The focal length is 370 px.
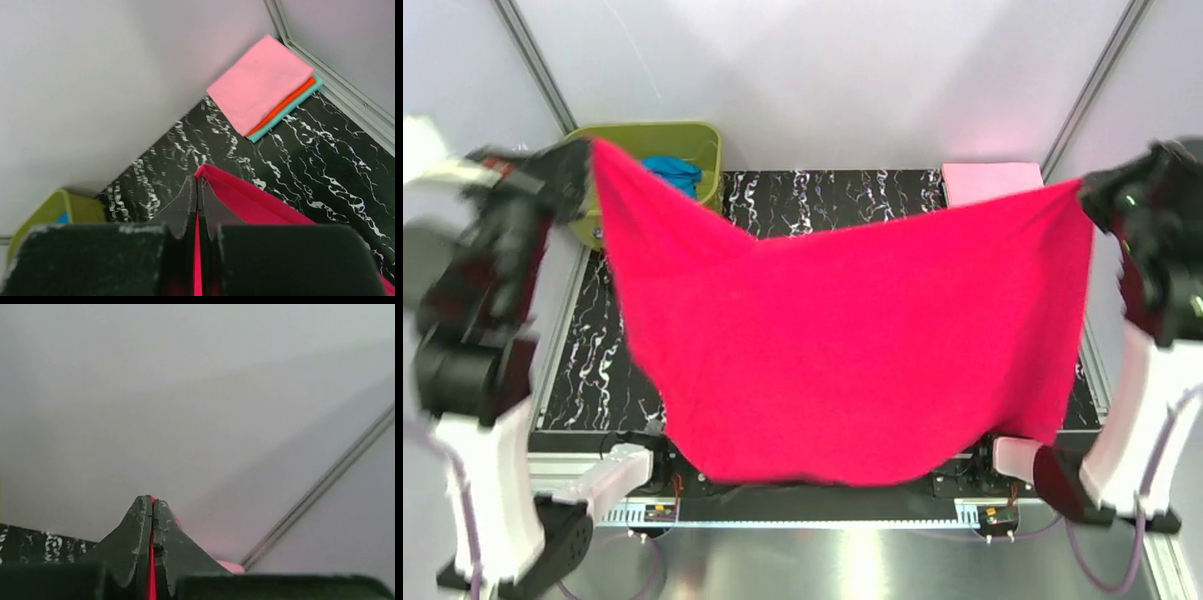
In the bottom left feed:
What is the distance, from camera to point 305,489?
111.1 centimetres

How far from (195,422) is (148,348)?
21.1cm

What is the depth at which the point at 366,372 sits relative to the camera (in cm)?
91.3

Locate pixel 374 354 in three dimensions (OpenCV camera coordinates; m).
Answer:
(0.404, -0.224, 0.888)

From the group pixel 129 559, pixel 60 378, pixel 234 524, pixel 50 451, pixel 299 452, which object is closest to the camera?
pixel 129 559

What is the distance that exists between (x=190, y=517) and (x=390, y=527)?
1.643 ft

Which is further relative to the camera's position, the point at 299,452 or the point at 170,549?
the point at 299,452

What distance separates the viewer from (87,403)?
2.339 feet

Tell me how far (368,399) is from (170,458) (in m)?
0.522

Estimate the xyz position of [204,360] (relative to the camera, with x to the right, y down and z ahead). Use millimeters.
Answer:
(13, -183, 746)

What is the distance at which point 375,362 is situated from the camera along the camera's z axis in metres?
0.905

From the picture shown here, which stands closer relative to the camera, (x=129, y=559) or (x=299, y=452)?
(x=129, y=559)

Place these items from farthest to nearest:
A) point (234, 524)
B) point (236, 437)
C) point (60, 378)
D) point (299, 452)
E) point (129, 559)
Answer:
1. point (234, 524)
2. point (299, 452)
3. point (236, 437)
4. point (60, 378)
5. point (129, 559)

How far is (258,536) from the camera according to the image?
3.874ft

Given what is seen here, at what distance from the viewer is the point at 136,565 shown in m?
0.082

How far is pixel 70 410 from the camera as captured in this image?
70.9 cm

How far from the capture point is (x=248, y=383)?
0.817 metres

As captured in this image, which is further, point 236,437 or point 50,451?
point 236,437

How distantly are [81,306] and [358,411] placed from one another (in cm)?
73.0

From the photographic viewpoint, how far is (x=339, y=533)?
1.043 metres

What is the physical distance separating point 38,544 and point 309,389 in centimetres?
73.8

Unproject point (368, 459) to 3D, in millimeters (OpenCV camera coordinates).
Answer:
(463, 21, 1049)

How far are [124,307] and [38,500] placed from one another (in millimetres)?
477
